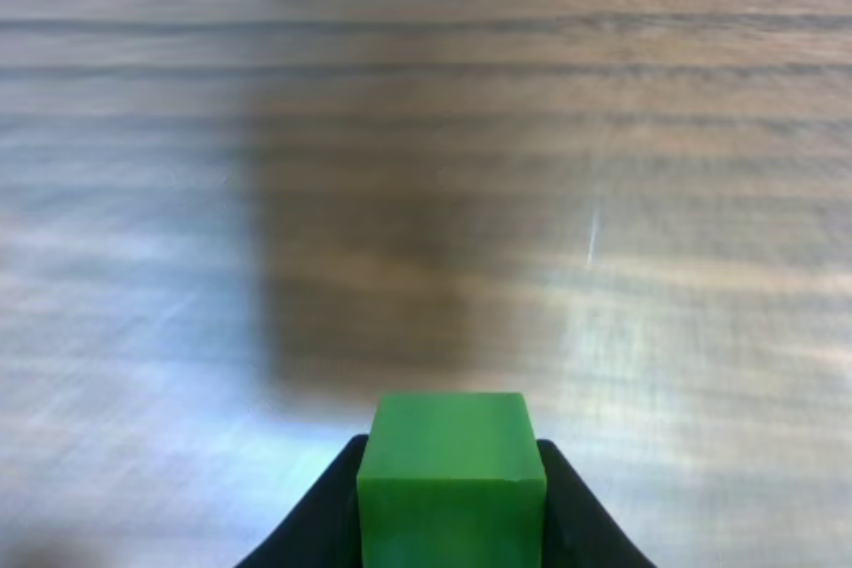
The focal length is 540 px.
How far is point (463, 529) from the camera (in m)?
0.08
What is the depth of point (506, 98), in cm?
11.9
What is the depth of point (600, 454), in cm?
14.1
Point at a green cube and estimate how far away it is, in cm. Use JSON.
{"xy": [451, 471], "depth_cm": 7.8}
